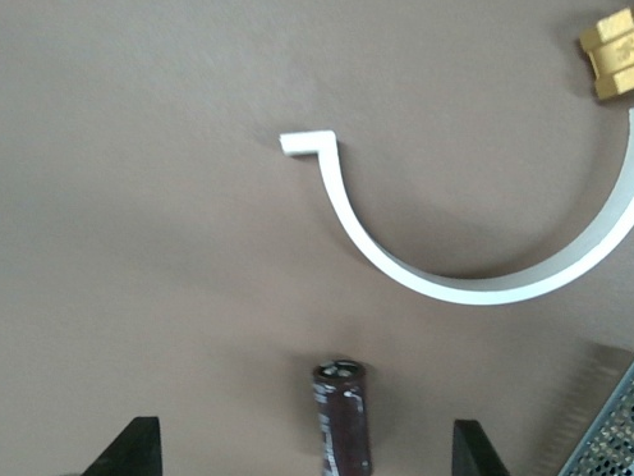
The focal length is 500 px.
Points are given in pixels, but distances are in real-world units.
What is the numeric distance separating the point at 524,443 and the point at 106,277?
0.255m

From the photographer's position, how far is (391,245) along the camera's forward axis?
0.264 metres

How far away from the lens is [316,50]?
0.830ft

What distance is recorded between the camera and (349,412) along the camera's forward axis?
25.4 cm

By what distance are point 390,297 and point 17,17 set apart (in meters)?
0.242

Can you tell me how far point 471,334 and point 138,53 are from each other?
230mm

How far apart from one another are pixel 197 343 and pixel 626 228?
232 millimetres

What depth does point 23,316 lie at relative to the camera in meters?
0.289

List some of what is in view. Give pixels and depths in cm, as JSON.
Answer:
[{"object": "dark capacitor", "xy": [345, 421], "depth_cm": 25.4}]

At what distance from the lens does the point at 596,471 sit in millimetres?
250

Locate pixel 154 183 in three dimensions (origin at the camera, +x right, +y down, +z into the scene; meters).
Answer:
(-0.087, -0.029, 0.271)

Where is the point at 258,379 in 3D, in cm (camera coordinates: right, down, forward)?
(-3.3, 8.1, 28.2)

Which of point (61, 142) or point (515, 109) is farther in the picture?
point (61, 142)

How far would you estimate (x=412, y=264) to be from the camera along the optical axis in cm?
26.5

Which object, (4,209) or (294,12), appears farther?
(4,209)

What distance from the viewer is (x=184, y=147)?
266mm

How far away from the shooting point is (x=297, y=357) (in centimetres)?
27.8

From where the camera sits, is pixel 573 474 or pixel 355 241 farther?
pixel 573 474
